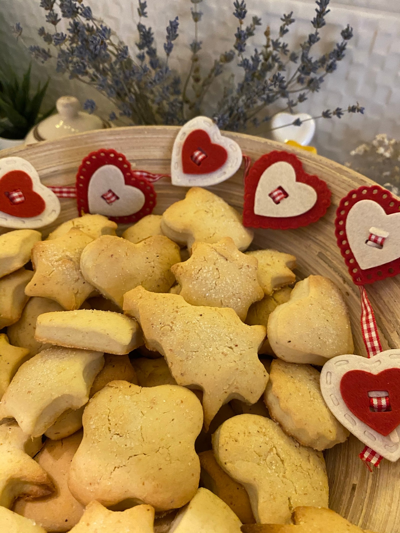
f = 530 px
Guess how far the white felt heart at [214, 139] is from the lens. Tell me briefly.
12.7 in from the camera.

Does the felt heart ornament at [282, 194] sit beyond the 6.1 in mark from the camera?
yes

Tell me how far into the scene the red felt heart at [199, 152] sits, measured from the camera. Tell me briefly.
Around 12.6 in.

Which is nearer to the camera, would you say: the spot at [359, 387] or the spot at [116, 73]? Tell me briefly.
The spot at [359, 387] is nearer the lens.

what is distance between the sugar-dusted cookie at [201, 346] and the white felt heart at [214, 139]
Tell me briefly.
5.2 in

What is the distance between the camera and the spot at [360, 275]? Tell me briefly.
About 10.9 in from the camera.

Quick one: depth of the sugar-dusted cookie at [201, 346]? Tell me briefly.
About 10.1 in.

Depth of the spot at [305, 402] from the viewer? Tell me briefly.
10.1 in or so.

